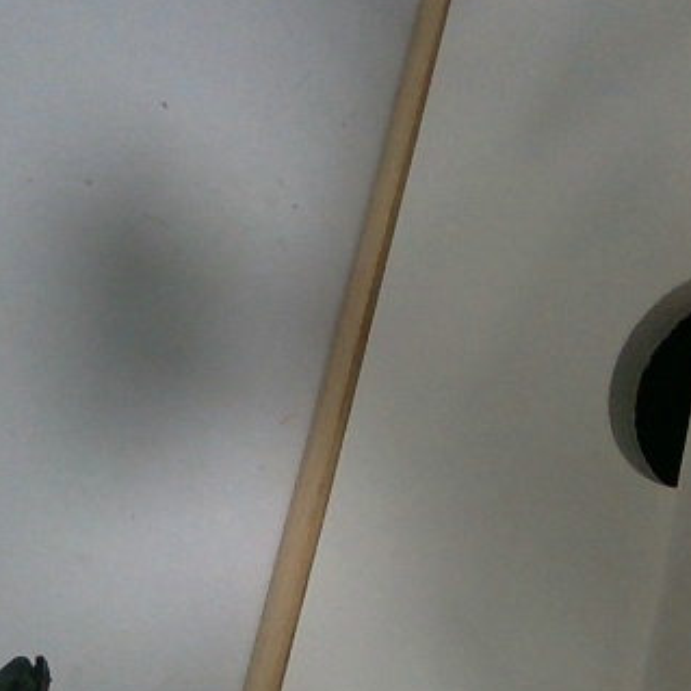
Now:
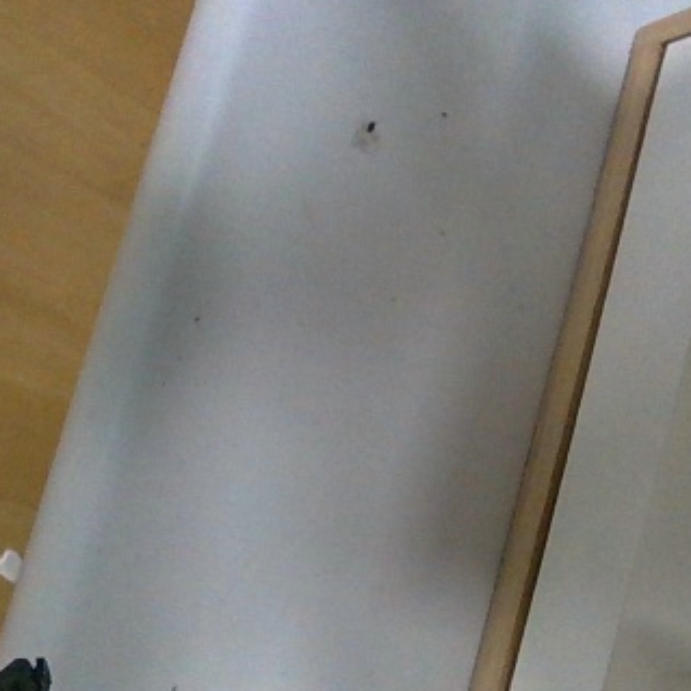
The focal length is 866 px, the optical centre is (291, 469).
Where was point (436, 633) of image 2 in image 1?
[189, 619]
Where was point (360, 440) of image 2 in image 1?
[46, 362]
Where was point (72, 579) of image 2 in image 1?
out of view
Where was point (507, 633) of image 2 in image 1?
[290, 616]
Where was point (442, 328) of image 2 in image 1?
[172, 222]
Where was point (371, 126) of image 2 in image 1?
out of view
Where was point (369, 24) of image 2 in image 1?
out of view
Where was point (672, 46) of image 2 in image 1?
out of view
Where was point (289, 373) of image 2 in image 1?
out of view
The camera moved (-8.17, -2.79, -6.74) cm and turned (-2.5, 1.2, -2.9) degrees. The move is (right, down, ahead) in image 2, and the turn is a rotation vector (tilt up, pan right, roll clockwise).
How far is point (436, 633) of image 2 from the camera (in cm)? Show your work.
Match in image 1: (189, 619)
Lens distortion: small
Without the rotation = (189, 619) rotated by (2.5, -1.2, 2.9) degrees = (165, 575)
Shift in x = 165 - 436 = -271 px
Pixels from centre = 165 - 291 = -126 px
Depth = (focal length * move right - pixels from centre * move ahead) / shift = (866 * (-8.17) - (-126) * (-6.74)) / (-271) = (-7075.22 - 849.24) / (-271) = -7924.46 / (-271) = 29.2 cm
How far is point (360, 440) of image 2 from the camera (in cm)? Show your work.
Match in image 1: (46, 362)
Lens distortion: small
Without the rotation = (46, 362) rotated by (2.5, -1.2, 2.9) degrees = (31, 310)
Shift in x = 31 - 360 = -329 px
Pixels from centre = 31 - 291 = -260 px
Depth = (focal length * move right - pixels from centre * move ahead) / shift = (866 * (-8.17) - (-260) * (-6.74)) / (-329) = (-7075.22 - 1752.4) / (-329) = -8827.62 / (-329) = 26.8 cm
